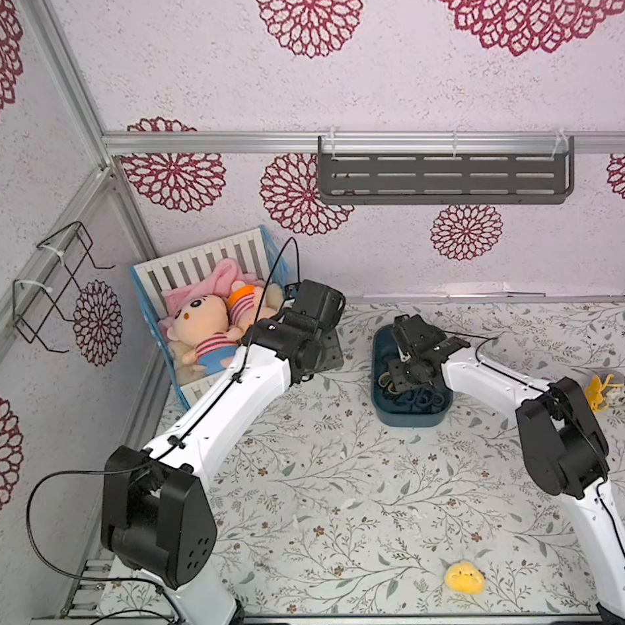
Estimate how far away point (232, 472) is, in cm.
95.0
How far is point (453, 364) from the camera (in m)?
0.754
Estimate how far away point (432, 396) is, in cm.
102.4
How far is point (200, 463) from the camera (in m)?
0.467
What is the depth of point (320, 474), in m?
0.948
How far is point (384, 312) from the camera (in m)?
1.224
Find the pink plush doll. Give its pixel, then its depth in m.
(195, 316), 0.985 m
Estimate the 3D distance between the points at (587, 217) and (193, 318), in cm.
89.8
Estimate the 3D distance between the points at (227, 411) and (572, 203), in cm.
92.7
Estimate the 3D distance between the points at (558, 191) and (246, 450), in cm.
79.3
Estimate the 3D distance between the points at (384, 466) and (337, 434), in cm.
11.8
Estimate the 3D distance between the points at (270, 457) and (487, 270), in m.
0.698
